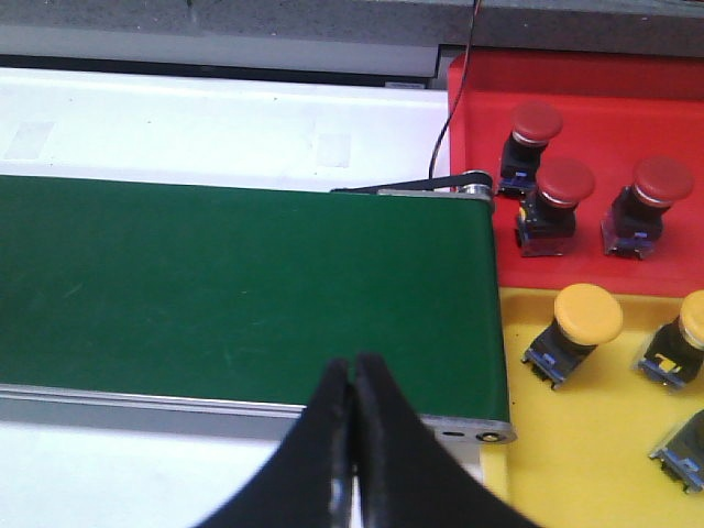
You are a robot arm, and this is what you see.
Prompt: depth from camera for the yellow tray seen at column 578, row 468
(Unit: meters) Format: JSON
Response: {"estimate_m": 0.334}

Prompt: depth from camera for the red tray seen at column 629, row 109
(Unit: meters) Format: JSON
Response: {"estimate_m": 0.507}

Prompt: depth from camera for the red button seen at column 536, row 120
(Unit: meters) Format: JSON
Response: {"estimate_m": 0.395}

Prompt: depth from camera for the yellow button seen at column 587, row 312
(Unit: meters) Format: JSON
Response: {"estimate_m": 0.308}

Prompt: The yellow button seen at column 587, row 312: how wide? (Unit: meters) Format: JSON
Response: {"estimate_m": 0.037}

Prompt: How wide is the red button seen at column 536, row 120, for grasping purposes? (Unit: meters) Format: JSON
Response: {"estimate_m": 0.034}

